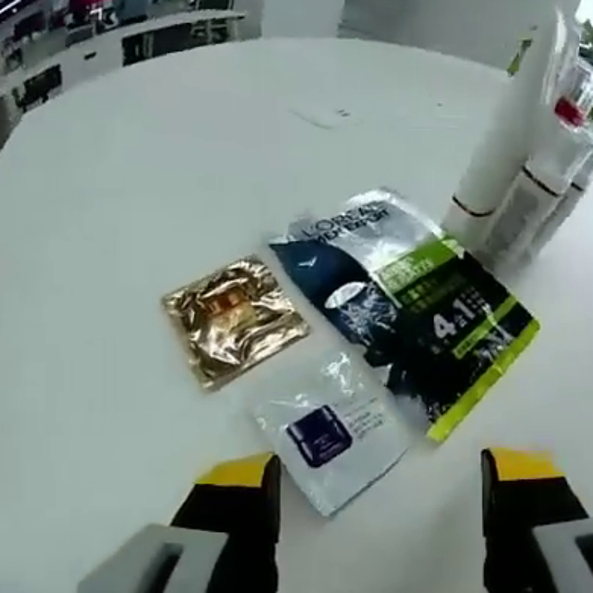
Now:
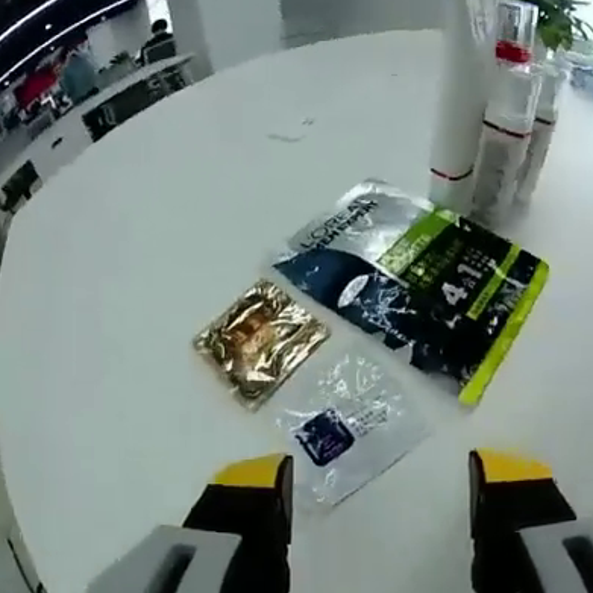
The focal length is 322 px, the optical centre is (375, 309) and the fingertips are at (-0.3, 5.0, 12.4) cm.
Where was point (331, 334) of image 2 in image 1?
[311, 333]
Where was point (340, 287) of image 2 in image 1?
[332, 287]
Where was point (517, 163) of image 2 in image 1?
[541, 218]
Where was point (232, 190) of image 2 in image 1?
[247, 155]
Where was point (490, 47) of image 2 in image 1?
[552, 102]
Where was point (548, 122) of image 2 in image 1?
[579, 188]
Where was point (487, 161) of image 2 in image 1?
[514, 208]
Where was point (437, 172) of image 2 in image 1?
[459, 202]
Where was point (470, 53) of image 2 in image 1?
[534, 102]
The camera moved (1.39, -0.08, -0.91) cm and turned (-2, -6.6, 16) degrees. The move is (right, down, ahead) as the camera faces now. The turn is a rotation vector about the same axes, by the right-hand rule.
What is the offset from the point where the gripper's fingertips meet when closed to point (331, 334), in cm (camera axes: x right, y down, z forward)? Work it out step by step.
Match in image 1: (311, 333)
Lens distortion: small
Corrected for the turn = (311, 333) rotated by (2, 6.6, -16) degrees = (356, 333)
Parallax in x = 356 − 331 = 25 px
Pixels from centre = 356 − 375 = -19 px
Depth = (focal length × move right − pixels from centre × move ahead) ÷ parallax = (322 × 1.39 − (-19) × (-0.91)) ÷ 25 = (447.58 − 17.29) ÷ 25 = 430.29 ÷ 25 = 17.2 cm
Right of the camera = (x − centre x) × depth ÷ focal length = (331 − 375) × 17.2 ÷ 322 = -2.4 cm
Down from the camera = (y − centre y) × depth ÷ focal length = (334 − 309) × 17.2 ÷ 322 = 1.3 cm
Offset = (right, down, depth) − fingertips = (-2.4, 1.3, 17.2) − (-0.3, 5.0, 12.4) = (-2.1, -3.7, 4.8) cm
Between the fingers? no
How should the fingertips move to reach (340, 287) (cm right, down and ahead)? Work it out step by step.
Match in image 1: (332, 287)
Lens distortion: small
Corrected for the turn = (332, 287) rotated by (2, 6.6, -16) degrees = (363, 284)
Parallax in x = 363 − 340 = 23 px
Pixels from centre = 363 − 375 = -12 px
Depth = (focal length × move right − pixels from centre × move ahead) ÷ parallax = (322 × 1.39 − (-12) × (-0.91)) ÷ 23 = (447.58 − 10.92) ÷ 23 = 436.66 ÷ 23 = 19.0 cm
Right of the camera = (x − centre x) × depth ÷ focal length = (340 − 375) × 19.0 ÷ 322 = -2.1 cm
Down from the camera = (y − centre y) × depth ÷ focal length = (287 − 309) × 19.0 ÷ 322 = -1.3 cm
Offset = (right, down, depth) − fingertips = (-2.1, -1.3, 19.0) − (-0.3, 5.0, 12.4) = (-1.8, -6.3, 6.6) cm
Between the fingers? no
